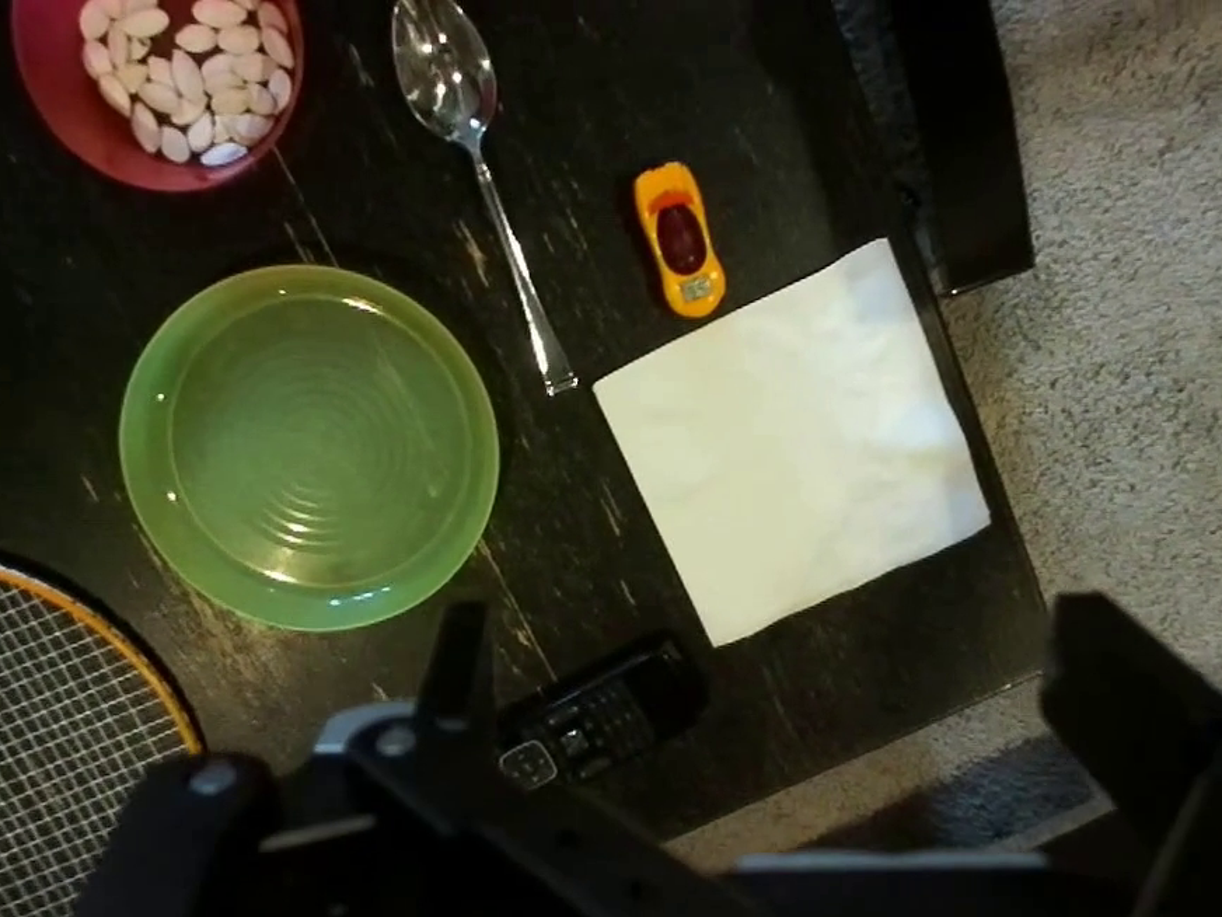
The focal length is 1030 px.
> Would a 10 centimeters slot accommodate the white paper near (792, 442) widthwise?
No.
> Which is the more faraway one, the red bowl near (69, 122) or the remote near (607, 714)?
The remote.
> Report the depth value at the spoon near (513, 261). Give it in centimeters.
50.6 centimeters.
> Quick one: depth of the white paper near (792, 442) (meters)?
0.538 meters.
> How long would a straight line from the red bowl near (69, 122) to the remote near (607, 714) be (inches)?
15.6 inches.
